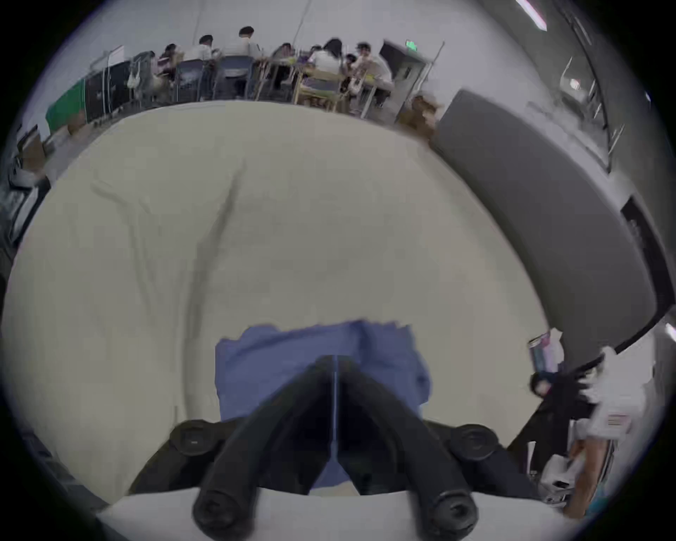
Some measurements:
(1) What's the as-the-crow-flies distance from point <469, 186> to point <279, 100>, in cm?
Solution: ~377.1 cm
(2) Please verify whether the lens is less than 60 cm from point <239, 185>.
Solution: Yes
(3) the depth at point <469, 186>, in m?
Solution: ~0.823 m
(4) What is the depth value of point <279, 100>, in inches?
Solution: ~107.3 in
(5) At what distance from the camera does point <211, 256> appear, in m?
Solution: ~0.259 m
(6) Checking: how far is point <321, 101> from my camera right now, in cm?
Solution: ~196.8 cm
